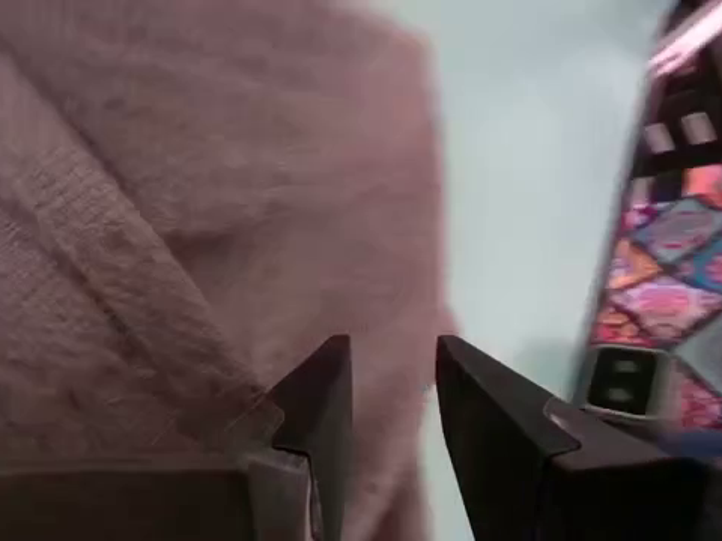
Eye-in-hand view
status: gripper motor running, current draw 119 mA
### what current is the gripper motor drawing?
the gripper motor is drawing 119 mA.

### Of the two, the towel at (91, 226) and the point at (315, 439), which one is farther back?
the towel at (91, 226)

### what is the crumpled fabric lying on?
it's lying on a pale, whitish surface.

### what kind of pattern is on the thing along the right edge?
it has a colorful patchwork of diamond-like shapes.

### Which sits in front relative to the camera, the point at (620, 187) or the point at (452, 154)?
the point at (452, 154)

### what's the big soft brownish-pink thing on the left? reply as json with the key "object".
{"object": "cloth"}

